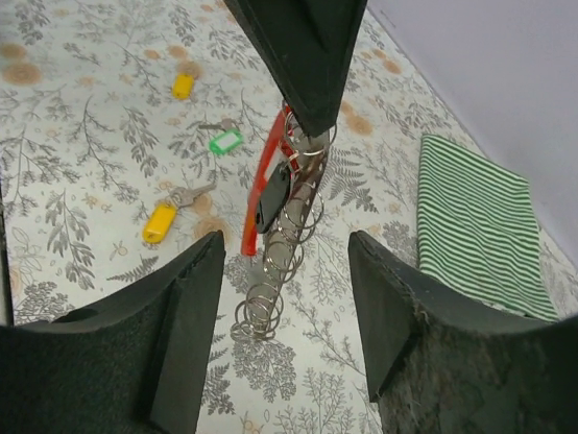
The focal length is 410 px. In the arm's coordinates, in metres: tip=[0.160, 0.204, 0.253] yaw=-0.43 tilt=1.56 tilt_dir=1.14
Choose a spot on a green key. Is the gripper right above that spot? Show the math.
Green key: pixel (224, 142)
Going straight down, the gripper lands at: (189, 394)
Gap right in the picture: about -0.001 m
Gap up in the picture: about 0.289 m
Picture right, in the arm's axes = (cos(yaw), sin(yaw)) = (cos(-0.43), sin(-0.43)) = (0.909, -0.417)
Picture up, in the arm's axes = (-sin(yaw), cos(yaw)) = (0.417, 0.909)
Move = gap right * picture right + gap up * picture up = -0.001 * (0.909, -0.417) + 0.289 * (0.417, 0.909) = (0.120, 0.263) m
Goal = tip + move = (0.160, 0.204) + (0.120, 0.263) = (0.280, 0.467) m
Length of the move = sqrt(0.120^2 + 0.263^2) = 0.289 m
Lined up (within 0.02 m)? 0.289 >= 0.02, so no
